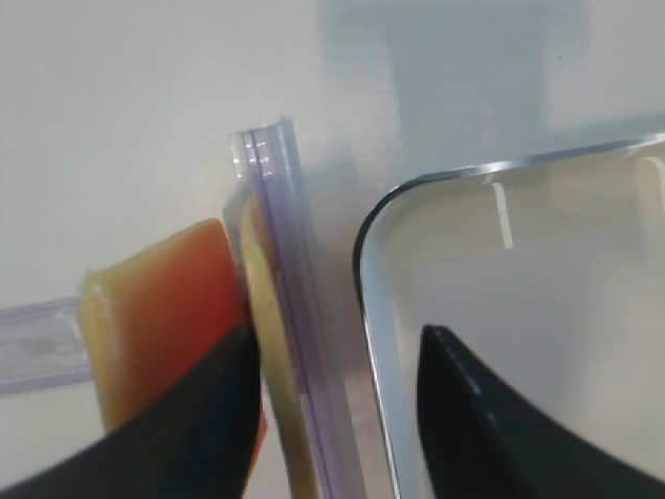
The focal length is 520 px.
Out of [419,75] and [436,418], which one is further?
[419,75]

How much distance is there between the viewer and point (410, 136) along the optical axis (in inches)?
7.03

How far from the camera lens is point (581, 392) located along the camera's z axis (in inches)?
7.98

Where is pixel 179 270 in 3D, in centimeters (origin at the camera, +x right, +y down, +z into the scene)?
(-3.9, 0.5, 13.3)

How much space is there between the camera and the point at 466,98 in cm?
17.4

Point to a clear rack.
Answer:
(302, 314)

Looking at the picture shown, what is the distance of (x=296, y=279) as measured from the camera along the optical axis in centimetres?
19.3

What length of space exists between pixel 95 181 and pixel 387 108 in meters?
0.11

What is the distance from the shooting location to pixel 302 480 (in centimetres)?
11.5

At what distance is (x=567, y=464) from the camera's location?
2.63 inches

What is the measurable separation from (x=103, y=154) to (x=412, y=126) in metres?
0.11

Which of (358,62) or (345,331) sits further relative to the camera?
(345,331)

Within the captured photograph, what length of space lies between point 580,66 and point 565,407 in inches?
4.99

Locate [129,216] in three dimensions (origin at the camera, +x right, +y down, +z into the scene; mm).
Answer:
(-74, -12, 191)

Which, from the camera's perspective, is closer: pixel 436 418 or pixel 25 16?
pixel 436 418

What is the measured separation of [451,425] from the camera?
9.3 centimetres

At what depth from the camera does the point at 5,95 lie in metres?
0.18

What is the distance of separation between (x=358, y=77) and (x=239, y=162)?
5.1 centimetres
